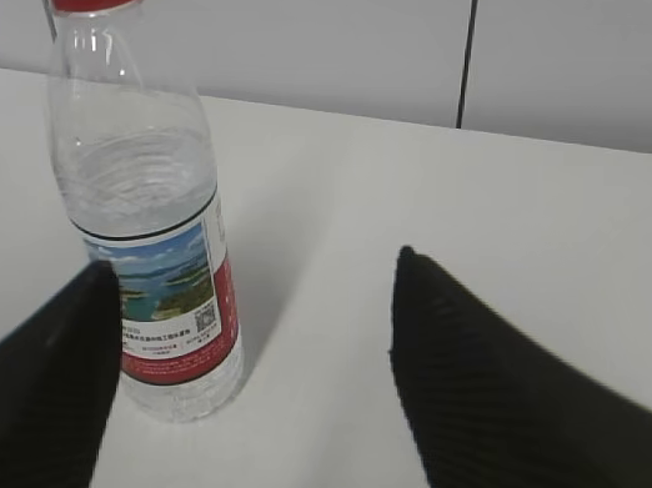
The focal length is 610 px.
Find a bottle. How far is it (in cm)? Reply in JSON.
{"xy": [150, 227], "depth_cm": 22.6}
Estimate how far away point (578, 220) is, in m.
0.394
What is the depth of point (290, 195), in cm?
43.6
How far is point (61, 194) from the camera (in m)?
0.229
